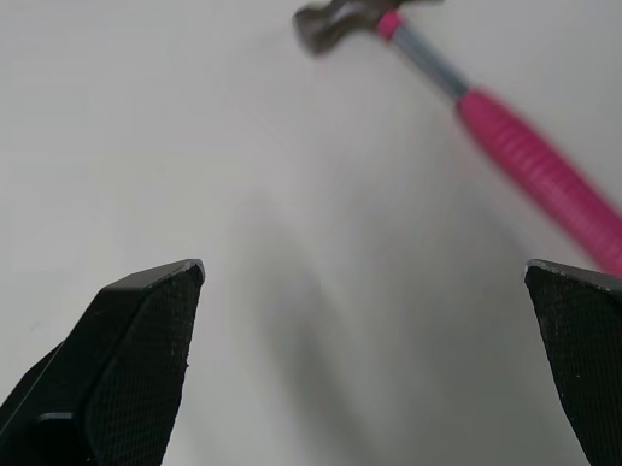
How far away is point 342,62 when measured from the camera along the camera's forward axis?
0.200 m

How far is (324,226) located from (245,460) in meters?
0.081

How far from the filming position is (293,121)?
191 millimetres

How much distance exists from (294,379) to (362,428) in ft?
0.084

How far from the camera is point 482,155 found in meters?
0.180

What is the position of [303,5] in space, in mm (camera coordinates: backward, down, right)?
(-213, -102, -4)

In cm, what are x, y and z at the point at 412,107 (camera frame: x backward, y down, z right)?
(-19.0, -5.0, 4.1)

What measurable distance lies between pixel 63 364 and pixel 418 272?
0.405ft

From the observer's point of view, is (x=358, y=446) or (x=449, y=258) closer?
(x=358, y=446)

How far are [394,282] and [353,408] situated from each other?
0.143 ft

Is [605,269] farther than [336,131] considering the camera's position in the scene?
No

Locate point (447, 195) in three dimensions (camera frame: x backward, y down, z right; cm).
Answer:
(-17.5, -1.4, 5.0)

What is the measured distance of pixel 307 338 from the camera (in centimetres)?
15.6

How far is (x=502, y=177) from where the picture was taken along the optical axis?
17.6 cm

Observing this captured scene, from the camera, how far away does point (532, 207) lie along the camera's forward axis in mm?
171

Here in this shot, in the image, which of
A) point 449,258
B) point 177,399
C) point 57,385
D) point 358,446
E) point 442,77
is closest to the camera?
point 57,385

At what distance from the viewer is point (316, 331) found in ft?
0.515

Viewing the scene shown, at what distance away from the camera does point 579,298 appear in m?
0.080

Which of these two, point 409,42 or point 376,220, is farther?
point 409,42

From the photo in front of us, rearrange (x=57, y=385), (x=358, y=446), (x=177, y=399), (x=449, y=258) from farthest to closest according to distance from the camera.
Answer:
(x=449, y=258) > (x=358, y=446) > (x=177, y=399) > (x=57, y=385)

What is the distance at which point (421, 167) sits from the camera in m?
0.180

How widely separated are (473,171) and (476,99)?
2.8 cm
